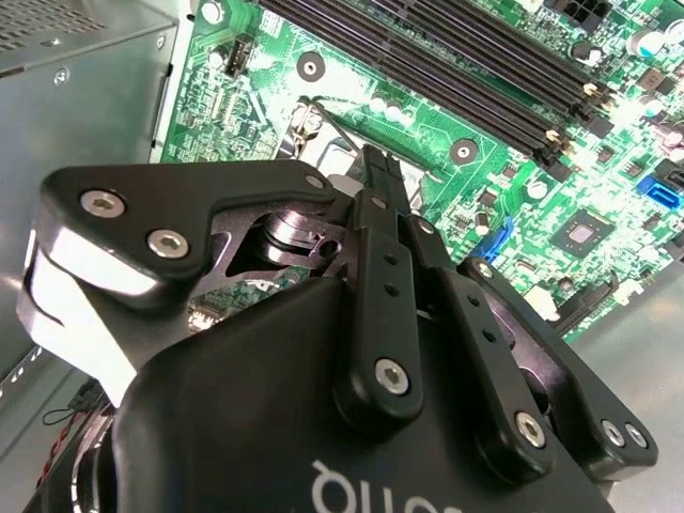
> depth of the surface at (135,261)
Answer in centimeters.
6.8 centimeters from the camera.
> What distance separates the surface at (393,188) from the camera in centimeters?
15.1 centimeters.
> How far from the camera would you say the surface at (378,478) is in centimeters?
Roughly 6.1 centimeters.
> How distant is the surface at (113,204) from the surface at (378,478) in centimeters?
6.3 centimeters or so.
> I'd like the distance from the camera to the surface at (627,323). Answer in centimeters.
Estimated at 22.8 centimeters.
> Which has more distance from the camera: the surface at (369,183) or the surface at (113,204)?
The surface at (369,183) is the more distant one.
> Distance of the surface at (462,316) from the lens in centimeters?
I'd estimate 9.4 centimeters.
